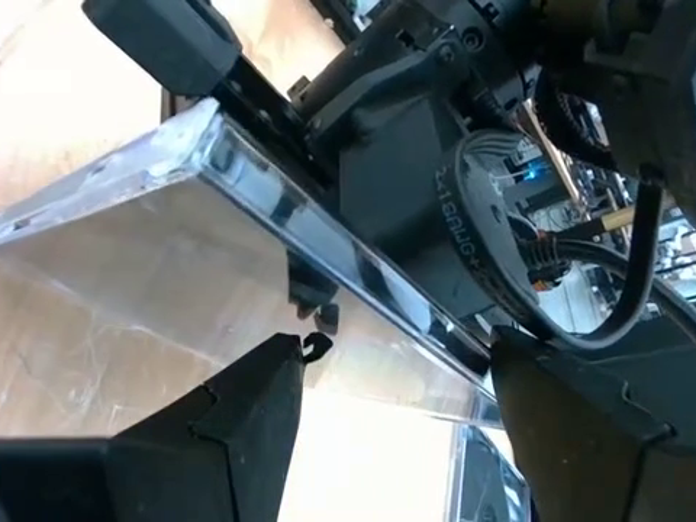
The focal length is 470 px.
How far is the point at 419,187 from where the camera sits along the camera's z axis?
0.115 meters

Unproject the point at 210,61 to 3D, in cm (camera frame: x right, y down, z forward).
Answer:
(-3.4, -4.9, 11.6)

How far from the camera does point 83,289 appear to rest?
0.514 ft

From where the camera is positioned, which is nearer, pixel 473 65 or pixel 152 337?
pixel 473 65

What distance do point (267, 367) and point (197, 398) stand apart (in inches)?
0.58

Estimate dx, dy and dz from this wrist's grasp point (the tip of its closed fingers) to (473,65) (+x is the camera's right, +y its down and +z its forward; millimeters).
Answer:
(25, -76, 28)

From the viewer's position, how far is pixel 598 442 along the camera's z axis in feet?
0.218

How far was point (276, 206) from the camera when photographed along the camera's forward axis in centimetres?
8.2

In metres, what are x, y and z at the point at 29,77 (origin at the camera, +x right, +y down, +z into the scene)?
(-0.120, -0.069, 0.176)

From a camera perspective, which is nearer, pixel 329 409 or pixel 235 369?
pixel 235 369

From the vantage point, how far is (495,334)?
0.334 ft

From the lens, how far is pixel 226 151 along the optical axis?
0.076 meters

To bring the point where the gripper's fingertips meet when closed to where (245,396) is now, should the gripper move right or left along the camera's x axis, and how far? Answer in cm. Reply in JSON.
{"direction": "left", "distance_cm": 2.6}

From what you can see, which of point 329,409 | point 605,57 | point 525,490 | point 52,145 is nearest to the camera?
point 605,57

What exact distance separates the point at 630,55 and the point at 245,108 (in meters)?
0.093

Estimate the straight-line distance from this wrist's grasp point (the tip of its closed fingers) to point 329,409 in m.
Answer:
0.156

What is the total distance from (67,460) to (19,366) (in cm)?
13.7

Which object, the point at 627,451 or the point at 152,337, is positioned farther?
the point at 152,337

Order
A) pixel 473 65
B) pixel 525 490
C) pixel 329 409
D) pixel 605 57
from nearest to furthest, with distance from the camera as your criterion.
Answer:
pixel 605 57 → pixel 473 65 → pixel 329 409 → pixel 525 490

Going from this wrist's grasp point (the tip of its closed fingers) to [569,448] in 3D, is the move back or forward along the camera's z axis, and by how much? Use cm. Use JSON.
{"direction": "back", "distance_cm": 3.5}

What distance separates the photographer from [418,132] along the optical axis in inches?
4.99

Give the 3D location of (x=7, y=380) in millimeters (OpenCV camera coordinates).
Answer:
(-103, 36, 141)

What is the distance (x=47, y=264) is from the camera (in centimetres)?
14.3

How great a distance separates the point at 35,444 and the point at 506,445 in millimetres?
429

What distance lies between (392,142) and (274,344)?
6.7 cm

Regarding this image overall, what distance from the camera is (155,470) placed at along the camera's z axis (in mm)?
41

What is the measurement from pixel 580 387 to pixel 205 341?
0.435 ft
